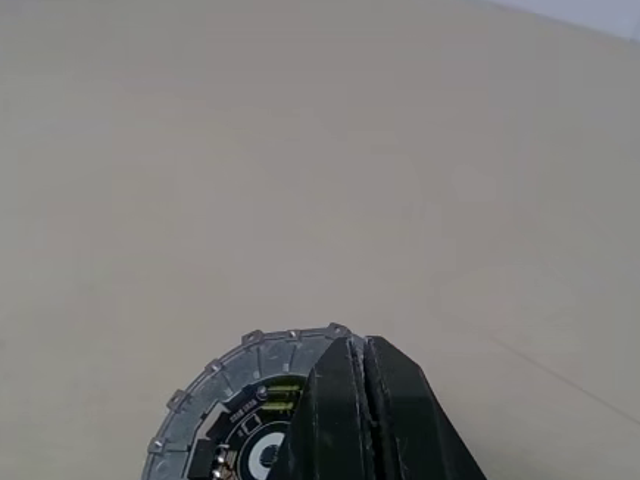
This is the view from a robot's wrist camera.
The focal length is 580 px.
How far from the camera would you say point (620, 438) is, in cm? Close to 20.1 cm.
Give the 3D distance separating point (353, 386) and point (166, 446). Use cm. About 8.5 cm.
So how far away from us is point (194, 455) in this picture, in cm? Looks like 14.2 cm.
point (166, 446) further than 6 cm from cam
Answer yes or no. yes
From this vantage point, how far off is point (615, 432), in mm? Approximately 203 mm.
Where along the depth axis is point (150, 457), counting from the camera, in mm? Looks like 144 mm.
